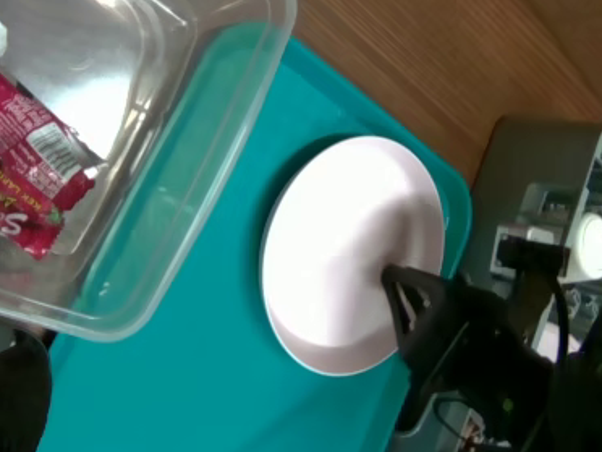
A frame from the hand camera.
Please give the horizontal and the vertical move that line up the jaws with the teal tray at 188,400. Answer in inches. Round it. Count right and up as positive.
-3, -8
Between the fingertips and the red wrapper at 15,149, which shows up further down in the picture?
the fingertips
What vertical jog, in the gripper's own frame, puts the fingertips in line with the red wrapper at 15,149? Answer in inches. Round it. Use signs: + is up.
-1
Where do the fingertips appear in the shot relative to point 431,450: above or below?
above
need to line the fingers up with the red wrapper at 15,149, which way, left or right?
left
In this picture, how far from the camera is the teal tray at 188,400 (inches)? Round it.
14
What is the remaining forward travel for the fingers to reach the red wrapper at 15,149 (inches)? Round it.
7
